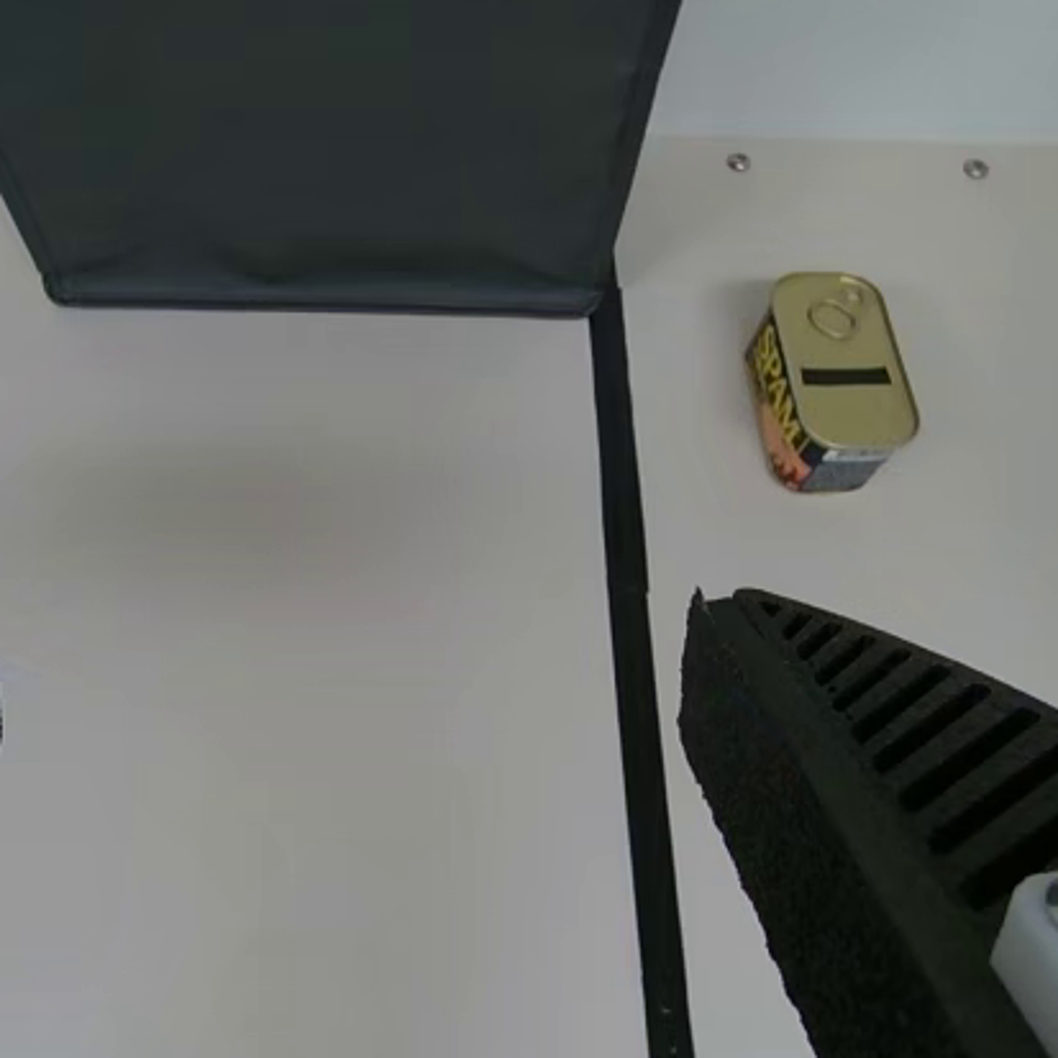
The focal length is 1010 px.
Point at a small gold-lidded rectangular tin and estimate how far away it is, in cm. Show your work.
Position in the image: (833, 398)
Edge pixels: (799, 276), (857, 488)
Span in pixels = sqrt((857 - 799)^2 + (488 - 276)^2) = 220 px
True span ≈ 10.7 cm
Depth = focal length * true span / span in pixels = 1010 * 10.7 / 220 = 49.1 cm
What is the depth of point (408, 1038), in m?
0.386
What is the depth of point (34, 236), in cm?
48.9
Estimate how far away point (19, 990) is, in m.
0.390
